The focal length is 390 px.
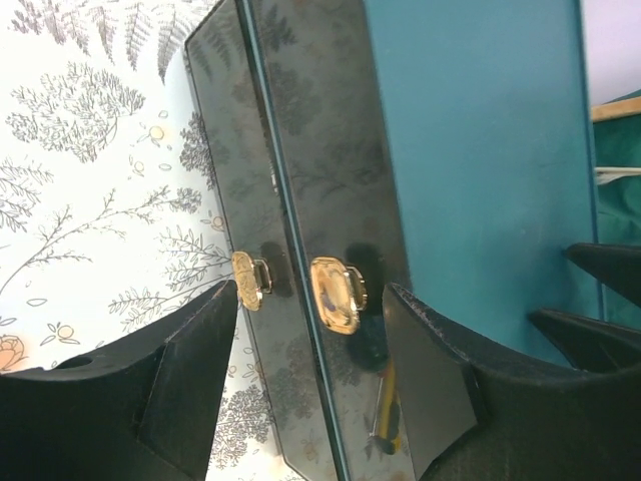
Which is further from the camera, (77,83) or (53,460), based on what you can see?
(77,83)

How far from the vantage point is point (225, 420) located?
291 mm

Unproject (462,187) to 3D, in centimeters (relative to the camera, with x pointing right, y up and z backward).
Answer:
(7.5, 2.8, -19.5)

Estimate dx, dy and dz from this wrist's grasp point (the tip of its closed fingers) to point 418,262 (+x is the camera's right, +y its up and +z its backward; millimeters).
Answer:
(48, 10, -23)

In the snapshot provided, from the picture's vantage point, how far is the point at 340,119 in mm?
172

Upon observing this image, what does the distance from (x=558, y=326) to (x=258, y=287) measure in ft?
0.589

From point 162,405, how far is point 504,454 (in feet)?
0.204

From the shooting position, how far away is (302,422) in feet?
0.888

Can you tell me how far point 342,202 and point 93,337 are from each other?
0.569ft

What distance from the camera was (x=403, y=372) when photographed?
0.385 ft

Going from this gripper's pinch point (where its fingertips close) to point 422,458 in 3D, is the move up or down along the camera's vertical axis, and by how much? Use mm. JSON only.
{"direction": "down", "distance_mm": 35}

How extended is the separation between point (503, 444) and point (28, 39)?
28.3cm

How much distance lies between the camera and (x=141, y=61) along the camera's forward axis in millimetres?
252

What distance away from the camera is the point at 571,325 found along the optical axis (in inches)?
8.65

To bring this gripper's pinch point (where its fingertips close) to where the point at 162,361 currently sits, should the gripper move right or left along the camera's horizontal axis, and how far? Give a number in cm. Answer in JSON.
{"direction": "left", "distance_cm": 2.9}

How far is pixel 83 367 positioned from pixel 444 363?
69 mm

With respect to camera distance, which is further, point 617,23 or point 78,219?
point 617,23

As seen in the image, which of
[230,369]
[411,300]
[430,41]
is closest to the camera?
[411,300]

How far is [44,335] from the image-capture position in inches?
8.73

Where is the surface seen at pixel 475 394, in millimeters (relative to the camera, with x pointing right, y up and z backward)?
(27, -25, -66)

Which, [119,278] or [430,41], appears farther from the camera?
[119,278]

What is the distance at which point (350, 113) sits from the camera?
0.167m

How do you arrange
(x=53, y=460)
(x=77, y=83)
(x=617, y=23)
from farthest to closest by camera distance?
(x=617, y=23)
(x=77, y=83)
(x=53, y=460)

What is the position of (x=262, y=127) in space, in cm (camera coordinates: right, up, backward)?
(-2.7, 6.3, -21.4)

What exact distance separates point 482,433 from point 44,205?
0.245 meters

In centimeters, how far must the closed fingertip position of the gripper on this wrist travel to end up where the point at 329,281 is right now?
4.2

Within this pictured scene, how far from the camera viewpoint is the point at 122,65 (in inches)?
9.64
